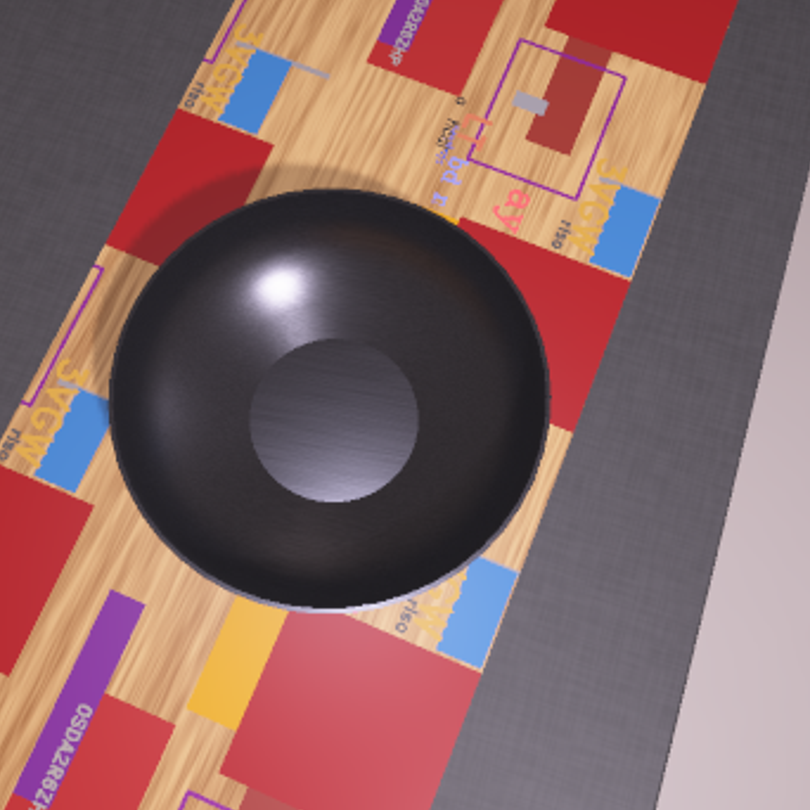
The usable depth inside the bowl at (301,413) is 4.7 centimeters.
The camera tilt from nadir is 16°.
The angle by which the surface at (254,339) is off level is 26°.
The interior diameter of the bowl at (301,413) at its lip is 17.4 centimeters.
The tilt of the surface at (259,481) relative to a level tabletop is 24°.
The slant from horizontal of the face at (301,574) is 41°.
